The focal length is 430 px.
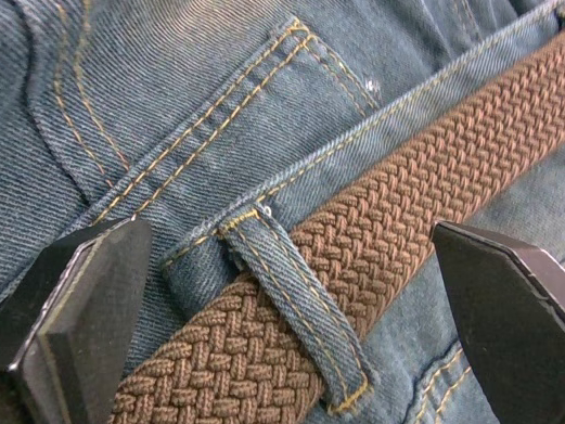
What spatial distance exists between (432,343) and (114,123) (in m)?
0.10

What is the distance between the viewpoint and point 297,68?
0.12m

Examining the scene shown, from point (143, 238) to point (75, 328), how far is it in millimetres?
31

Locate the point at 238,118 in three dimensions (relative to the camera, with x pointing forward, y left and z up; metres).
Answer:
(0.113, 0.012, 0.025)

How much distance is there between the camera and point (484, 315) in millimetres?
81

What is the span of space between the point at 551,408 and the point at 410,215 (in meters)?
0.06

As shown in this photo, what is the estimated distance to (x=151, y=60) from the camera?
0.10 metres

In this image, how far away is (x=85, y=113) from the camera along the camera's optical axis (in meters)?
0.09

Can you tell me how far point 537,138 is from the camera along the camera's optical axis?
5.15 inches

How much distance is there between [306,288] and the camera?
94mm

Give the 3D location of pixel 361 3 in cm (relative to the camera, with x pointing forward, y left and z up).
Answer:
(13.7, -2.5, 6.6)

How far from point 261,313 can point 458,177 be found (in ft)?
0.22

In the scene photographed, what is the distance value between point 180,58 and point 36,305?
0.241 ft

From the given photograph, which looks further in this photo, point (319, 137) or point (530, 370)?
point (319, 137)

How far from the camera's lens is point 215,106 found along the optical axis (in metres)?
0.11

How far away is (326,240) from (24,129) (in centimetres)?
7.0

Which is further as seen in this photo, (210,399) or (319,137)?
(319,137)

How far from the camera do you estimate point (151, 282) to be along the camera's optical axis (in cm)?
10.0

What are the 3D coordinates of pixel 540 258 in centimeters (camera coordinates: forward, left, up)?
(7.4, -4.4, -0.8)

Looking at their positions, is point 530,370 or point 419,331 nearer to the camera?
point 530,370

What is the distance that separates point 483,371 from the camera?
82mm
